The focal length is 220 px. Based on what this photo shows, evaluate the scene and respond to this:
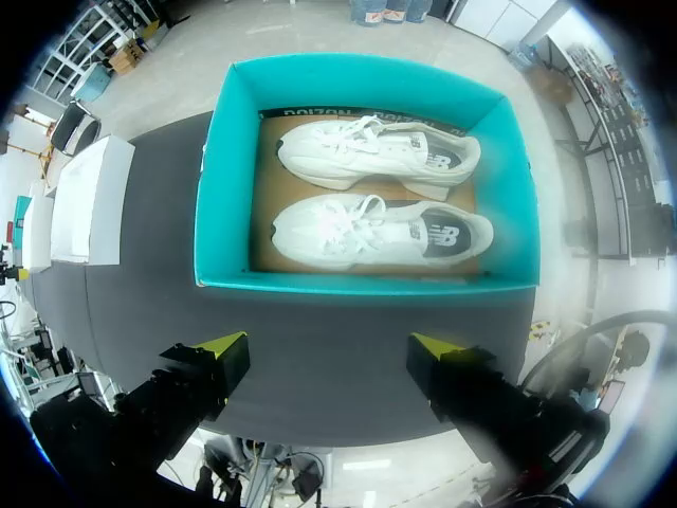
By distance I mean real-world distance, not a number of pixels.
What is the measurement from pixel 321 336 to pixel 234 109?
362 mm

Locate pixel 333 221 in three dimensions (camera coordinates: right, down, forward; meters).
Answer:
(0.003, -0.038, 0.251)

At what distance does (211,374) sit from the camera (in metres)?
0.07

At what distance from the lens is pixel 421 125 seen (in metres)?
0.25

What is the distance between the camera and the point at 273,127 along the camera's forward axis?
334 millimetres

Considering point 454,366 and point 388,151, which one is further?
point 388,151

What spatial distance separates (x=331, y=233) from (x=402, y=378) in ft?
0.98

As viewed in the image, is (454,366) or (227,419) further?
(227,419)

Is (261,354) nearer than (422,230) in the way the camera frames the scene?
No

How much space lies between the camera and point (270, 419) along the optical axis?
350 millimetres

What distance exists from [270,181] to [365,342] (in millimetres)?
305

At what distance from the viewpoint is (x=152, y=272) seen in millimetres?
346

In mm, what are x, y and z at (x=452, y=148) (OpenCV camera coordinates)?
(180, -159, 270)

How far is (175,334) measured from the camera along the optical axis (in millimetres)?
347

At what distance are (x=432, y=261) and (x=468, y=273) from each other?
0.14 meters

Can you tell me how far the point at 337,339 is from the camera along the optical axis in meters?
0.35

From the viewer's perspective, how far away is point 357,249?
24.9 cm
